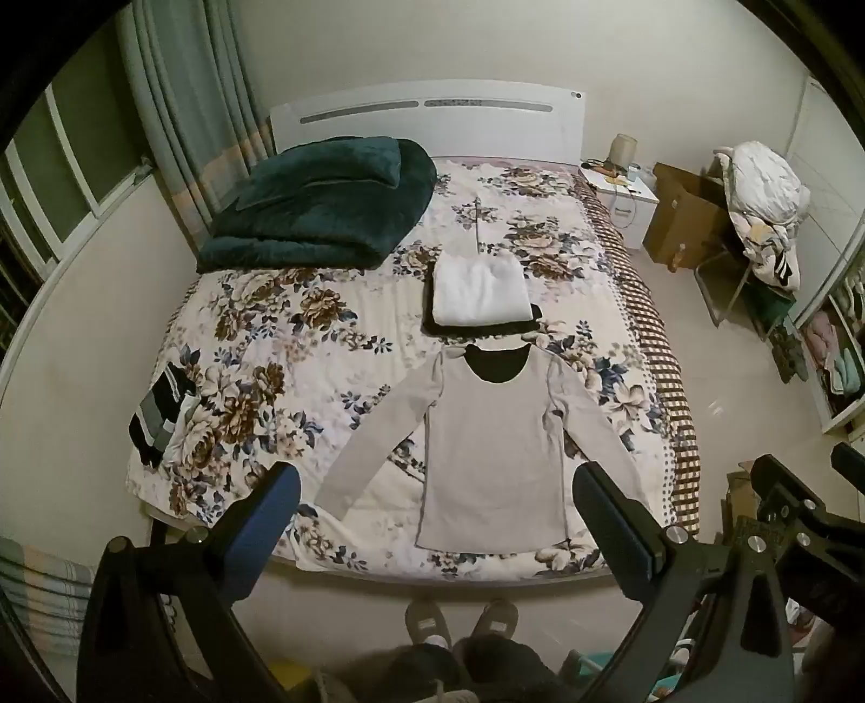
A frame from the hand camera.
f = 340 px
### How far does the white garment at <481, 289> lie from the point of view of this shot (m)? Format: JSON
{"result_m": 0.84}

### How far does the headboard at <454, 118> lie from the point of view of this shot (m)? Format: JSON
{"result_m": 1.38}

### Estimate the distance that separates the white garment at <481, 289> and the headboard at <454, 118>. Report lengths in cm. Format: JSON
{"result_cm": 121}

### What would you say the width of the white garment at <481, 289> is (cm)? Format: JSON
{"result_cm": 24}

